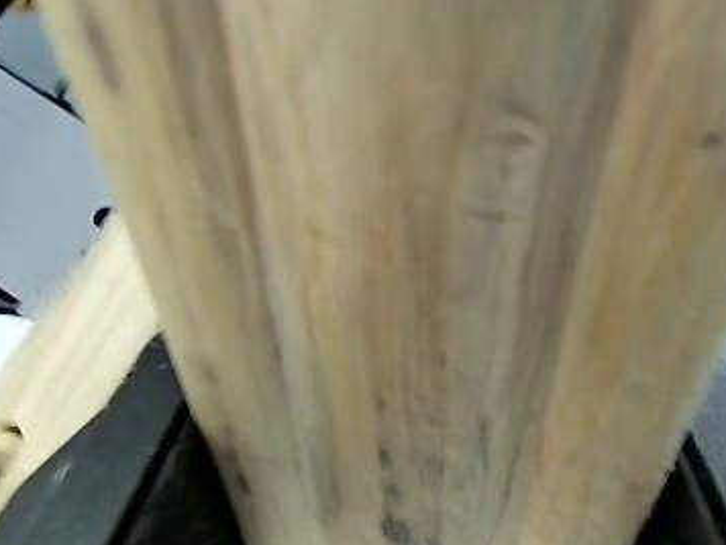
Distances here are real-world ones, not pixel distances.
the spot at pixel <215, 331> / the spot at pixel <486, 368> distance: 2.3 cm
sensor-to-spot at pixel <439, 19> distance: 3.3 cm
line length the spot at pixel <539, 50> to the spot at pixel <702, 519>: 4.4 cm
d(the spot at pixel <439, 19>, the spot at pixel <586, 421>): 3.5 cm
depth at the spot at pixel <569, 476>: 5.4 cm
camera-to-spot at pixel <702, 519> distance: 5.2 cm
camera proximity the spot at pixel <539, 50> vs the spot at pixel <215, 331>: the spot at pixel <539, 50>
